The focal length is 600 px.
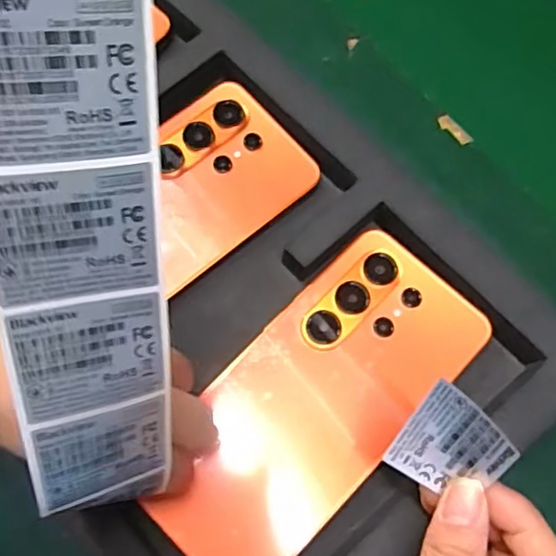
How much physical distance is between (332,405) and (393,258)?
0.08m

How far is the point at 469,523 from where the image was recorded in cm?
20.9

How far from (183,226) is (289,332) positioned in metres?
0.08

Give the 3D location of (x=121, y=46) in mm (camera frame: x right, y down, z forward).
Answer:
(-32, -47, 122)

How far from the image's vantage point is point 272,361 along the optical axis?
277 millimetres

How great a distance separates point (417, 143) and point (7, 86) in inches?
10.35

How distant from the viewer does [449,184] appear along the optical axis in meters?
0.34

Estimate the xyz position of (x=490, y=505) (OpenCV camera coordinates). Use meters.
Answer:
(0.073, 0.079, 0.212)

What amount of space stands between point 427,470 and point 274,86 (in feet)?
0.67

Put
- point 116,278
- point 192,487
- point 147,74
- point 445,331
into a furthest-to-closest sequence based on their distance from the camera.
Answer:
1. point 445,331
2. point 192,487
3. point 116,278
4. point 147,74

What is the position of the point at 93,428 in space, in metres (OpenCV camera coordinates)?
(-0.054, 0.044, 0.171)

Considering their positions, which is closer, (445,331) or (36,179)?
(36,179)

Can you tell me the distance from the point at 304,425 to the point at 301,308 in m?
0.05

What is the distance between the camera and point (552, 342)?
27.4 cm

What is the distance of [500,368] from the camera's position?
291 mm

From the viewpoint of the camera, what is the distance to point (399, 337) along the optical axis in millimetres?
284

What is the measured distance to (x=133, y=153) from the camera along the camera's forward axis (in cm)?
13.6

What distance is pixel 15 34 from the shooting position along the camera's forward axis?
11.5 centimetres

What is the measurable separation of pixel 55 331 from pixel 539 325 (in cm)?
21.2

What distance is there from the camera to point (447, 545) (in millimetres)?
207

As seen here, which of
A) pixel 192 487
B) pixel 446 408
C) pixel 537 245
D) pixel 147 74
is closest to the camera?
pixel 147 74

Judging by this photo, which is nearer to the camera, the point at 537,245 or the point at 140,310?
the point at 140,310
